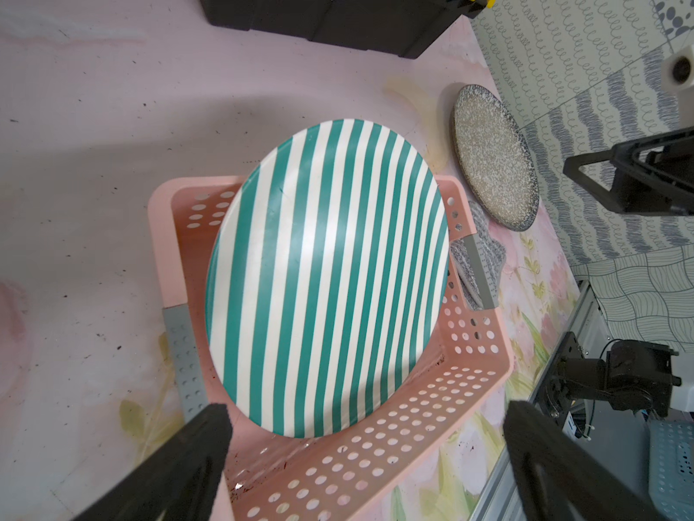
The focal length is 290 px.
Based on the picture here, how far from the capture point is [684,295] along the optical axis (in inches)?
22.12

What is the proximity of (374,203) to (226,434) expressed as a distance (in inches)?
7.46

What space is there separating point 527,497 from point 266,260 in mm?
169

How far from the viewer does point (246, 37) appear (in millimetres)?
302

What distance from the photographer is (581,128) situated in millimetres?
598

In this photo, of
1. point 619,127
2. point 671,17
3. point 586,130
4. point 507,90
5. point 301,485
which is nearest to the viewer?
point 301,485

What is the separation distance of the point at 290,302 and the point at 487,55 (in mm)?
795

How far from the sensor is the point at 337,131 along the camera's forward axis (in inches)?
8.29

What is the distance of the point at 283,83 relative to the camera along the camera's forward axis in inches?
12.38

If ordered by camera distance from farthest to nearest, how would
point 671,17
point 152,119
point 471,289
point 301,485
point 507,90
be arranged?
point 507,90 → point 671,17 → point 471,289 → point 152,119 → point 301,485

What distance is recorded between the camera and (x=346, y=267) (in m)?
0.24

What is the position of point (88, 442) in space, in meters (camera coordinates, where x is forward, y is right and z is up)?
(0.190, -0.155, -0.102)

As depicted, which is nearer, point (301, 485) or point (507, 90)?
point (301, 485)

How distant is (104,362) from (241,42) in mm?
288

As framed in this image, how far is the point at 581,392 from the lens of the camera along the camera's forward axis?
1.513ft

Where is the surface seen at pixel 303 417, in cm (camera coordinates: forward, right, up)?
(23.9, -3.4, -11.7)

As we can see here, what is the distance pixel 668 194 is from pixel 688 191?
0.01 m

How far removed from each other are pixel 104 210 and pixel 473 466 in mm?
439

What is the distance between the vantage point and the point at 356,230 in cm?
24.0

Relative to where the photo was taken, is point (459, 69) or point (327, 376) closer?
point (327, 376)

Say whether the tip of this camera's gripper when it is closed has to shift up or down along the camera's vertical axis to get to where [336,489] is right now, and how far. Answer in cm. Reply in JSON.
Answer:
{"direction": "down", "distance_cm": 9.6}

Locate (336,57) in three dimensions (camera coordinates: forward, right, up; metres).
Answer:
(0.364, -0.012, 0.240)

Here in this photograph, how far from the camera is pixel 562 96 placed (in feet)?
1.98

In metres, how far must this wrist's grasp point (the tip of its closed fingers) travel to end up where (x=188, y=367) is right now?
0.10

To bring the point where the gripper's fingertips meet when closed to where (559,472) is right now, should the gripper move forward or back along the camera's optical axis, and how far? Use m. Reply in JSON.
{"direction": "back", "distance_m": 0.026}

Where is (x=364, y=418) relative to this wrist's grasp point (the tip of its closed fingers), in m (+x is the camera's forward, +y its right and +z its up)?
(0.183, 0.010, -0.091)

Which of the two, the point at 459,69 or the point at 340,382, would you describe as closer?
the point at 340,382
